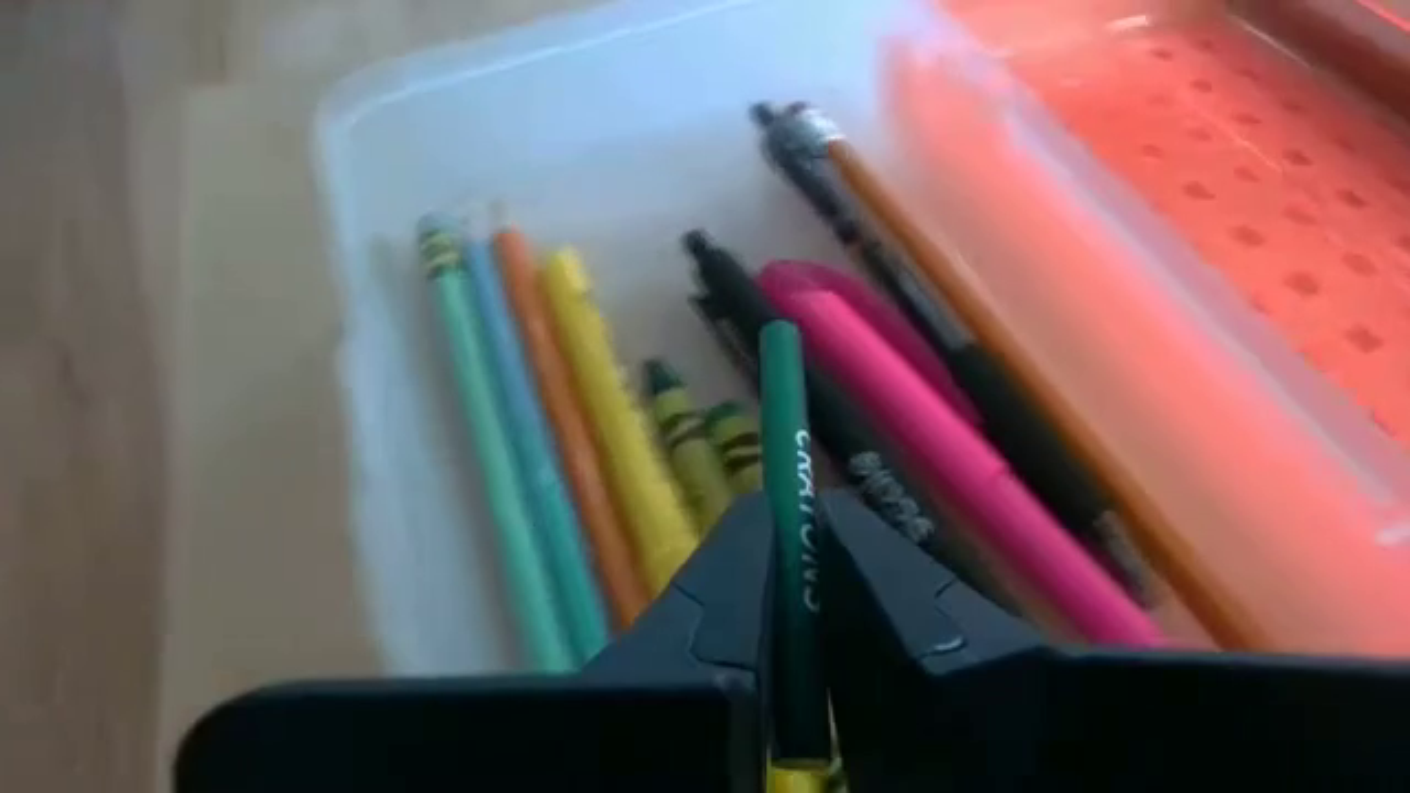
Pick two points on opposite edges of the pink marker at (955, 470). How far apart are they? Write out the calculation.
Actual size: about 1.2 cm
Endpoints: (936, 489), (983, 443)
Size in the image = sqrt((983 - 936)^2 + (489 - 443)^2) = 66 px
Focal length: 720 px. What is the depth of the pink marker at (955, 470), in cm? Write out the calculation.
Distance = focal length * actual size / size in the image = 720 * 1.2 / 66 = 13.1 cm
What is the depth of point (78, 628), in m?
0.129
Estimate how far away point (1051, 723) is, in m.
0.037
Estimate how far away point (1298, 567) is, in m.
0.124
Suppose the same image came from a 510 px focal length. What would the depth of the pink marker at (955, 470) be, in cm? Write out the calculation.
Distance = focal length * actual size / size in the image = 510 * 1.2 / 66 = 9.3 cm
